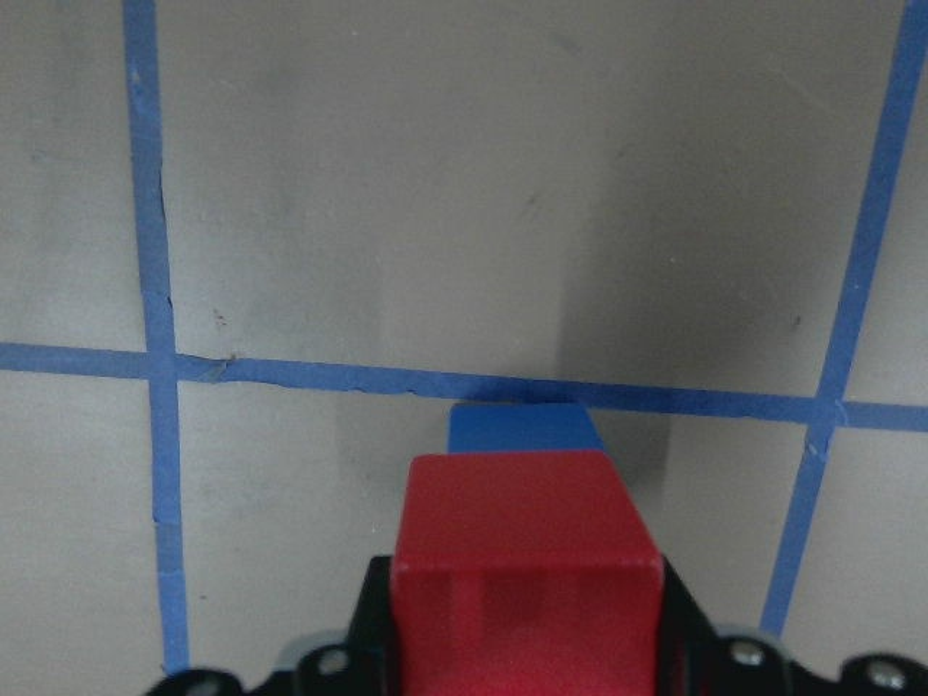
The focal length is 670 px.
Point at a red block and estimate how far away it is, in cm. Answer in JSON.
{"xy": [527, 583], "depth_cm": 12.2}
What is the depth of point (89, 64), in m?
0.21
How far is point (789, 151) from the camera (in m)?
0.22
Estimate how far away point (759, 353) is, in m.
0.24
